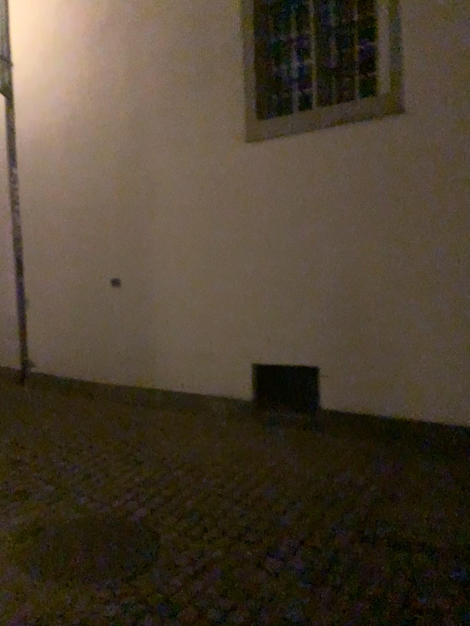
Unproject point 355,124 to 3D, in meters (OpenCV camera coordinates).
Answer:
(0.90, -1.36, 3.94)

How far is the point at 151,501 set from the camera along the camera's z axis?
3.33m

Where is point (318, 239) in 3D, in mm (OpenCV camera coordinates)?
(658, -519, 4121)

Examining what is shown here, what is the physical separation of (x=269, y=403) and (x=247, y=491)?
1.13 m

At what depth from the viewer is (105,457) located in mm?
4039

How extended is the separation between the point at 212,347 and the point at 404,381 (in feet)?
5.49

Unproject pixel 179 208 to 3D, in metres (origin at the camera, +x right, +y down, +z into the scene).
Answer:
(-0.51, -0.90, 4.83)

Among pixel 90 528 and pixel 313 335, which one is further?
pixel 313 335

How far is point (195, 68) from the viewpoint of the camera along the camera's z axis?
4641 millimetres

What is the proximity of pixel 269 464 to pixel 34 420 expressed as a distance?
2.43 meters

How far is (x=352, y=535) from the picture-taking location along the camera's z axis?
282cm

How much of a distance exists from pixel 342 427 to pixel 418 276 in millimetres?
1317

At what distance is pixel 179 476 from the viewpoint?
12.0 ft

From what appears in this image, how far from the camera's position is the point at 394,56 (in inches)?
148

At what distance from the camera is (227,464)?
3.81m

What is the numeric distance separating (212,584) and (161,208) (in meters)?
3.36

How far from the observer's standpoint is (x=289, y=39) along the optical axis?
4324mm

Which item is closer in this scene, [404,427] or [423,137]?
[423,137]

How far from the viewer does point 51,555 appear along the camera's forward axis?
108 inches

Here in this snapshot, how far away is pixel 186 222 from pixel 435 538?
3.21m

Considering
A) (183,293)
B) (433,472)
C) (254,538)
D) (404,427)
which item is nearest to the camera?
(254,538)

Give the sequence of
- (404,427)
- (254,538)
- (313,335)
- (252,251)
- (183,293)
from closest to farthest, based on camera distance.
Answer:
(254,538)
(404,427)
(313,335)
(252,251)
(183,293)

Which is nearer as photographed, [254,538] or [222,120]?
[254,538]
